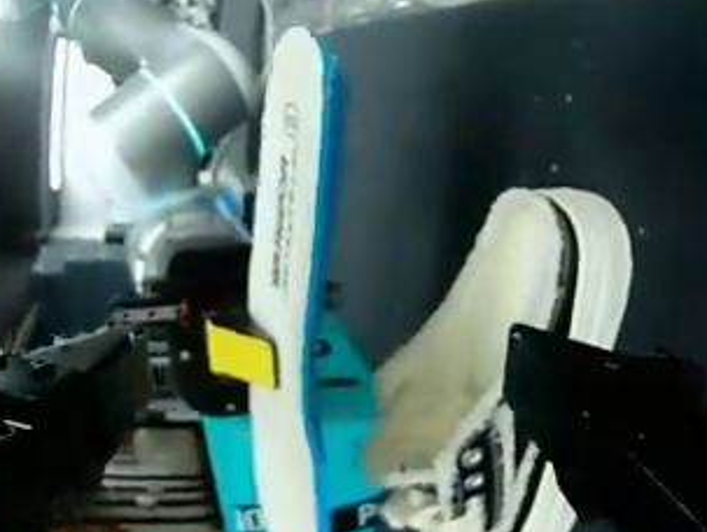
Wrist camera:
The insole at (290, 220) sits 17.0 cm from the camera.
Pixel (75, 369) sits 7.6 cm from the camera.
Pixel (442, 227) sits 39.7 cm from the camera.
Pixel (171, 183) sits 39.7 cm from the camera.
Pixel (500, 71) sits 31.2 cm from the camera.
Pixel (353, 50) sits 56.0 cm from the camera.
